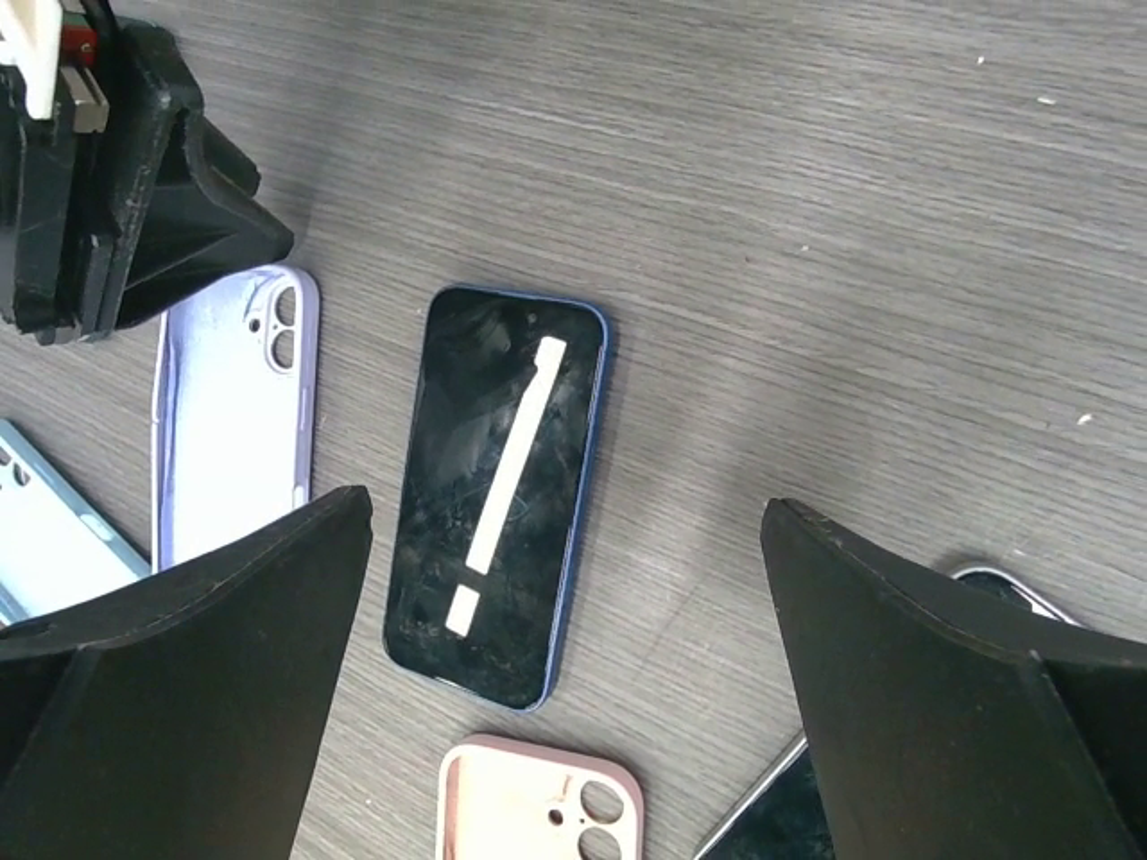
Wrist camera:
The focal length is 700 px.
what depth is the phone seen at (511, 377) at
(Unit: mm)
247 millimetres, roughly.
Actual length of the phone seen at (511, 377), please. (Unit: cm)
I make the phone seen at (511, 377) about 14.5 centimetres.
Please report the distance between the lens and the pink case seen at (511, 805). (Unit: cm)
Depth: 25.6 centimetres.
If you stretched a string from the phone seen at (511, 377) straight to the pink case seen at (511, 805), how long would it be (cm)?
Around 15.7 centimetres.
